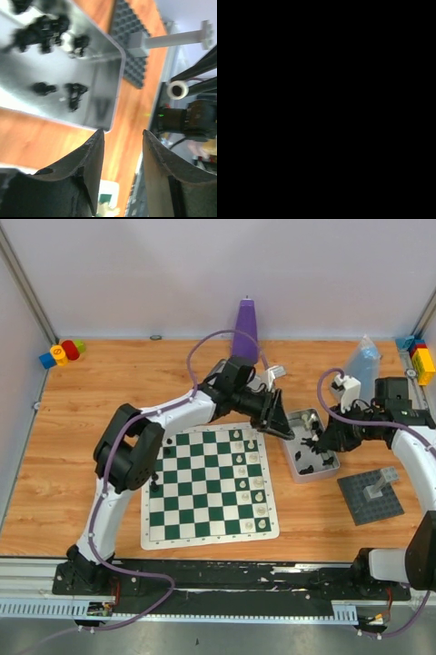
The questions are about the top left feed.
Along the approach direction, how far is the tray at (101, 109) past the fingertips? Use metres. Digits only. 0.086
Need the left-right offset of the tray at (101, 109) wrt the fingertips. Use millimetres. left: 30
